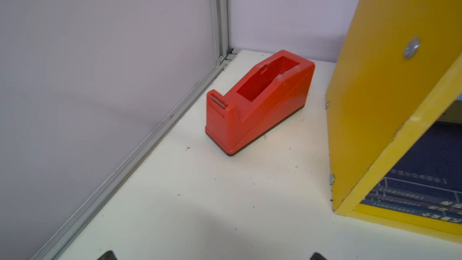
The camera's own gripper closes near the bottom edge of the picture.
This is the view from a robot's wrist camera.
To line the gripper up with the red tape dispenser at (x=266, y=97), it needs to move 7 cm right.
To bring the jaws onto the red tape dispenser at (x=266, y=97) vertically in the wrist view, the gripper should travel 3 cm up.
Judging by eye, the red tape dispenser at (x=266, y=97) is 25 cm from the camera.
